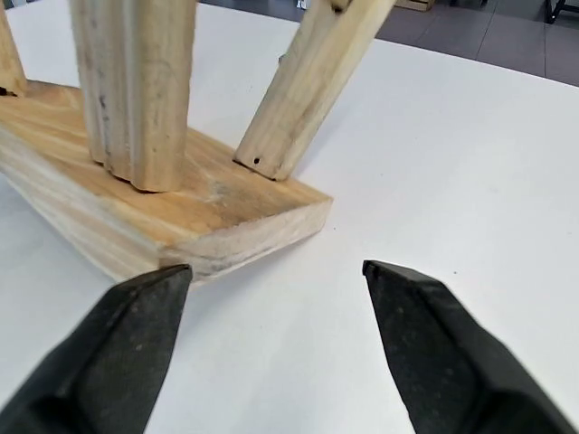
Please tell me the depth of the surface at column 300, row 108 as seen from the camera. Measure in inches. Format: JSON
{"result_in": 7.9}
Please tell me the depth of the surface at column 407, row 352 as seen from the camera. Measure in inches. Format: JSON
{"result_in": 2.8}
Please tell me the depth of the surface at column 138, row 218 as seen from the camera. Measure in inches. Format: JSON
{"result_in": 4.1}
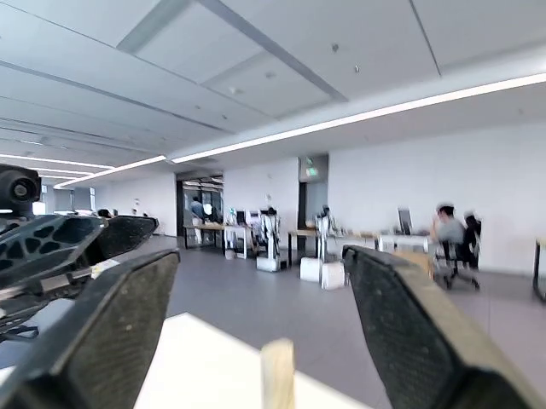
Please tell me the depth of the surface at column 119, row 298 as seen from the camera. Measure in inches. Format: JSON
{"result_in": 2.5}
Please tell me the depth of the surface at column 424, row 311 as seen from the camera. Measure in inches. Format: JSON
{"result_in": 2.3}
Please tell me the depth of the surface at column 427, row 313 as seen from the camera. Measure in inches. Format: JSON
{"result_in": 2.3}
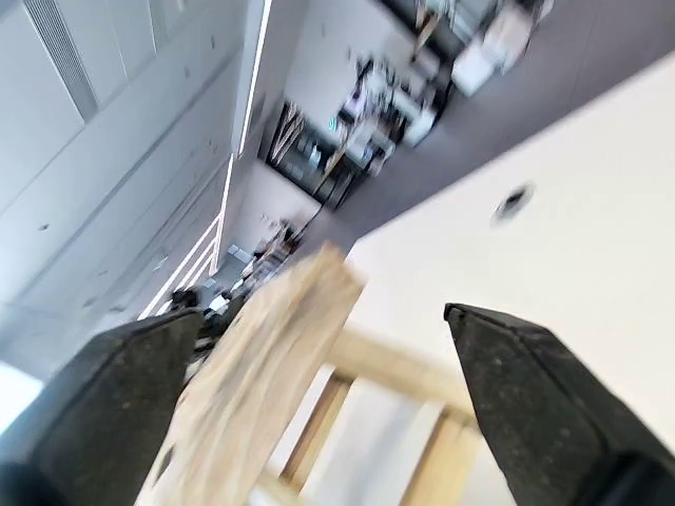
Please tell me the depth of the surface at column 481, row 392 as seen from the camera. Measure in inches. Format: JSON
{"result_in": 3.1}
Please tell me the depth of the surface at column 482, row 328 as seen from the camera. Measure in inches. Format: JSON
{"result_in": 3.1}
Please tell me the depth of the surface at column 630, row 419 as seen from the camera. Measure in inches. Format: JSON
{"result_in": 2.0}
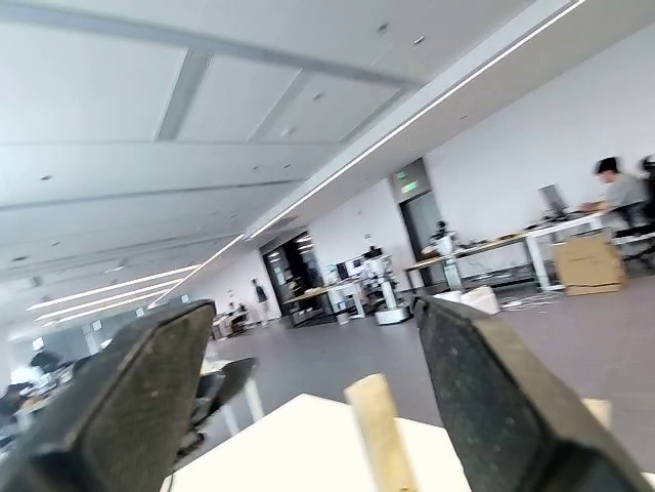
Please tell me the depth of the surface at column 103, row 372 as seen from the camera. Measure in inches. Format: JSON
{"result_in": 2.4}
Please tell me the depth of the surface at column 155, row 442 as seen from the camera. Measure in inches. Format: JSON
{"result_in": 2.6}
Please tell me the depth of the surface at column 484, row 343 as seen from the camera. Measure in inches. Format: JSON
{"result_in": 2.5}
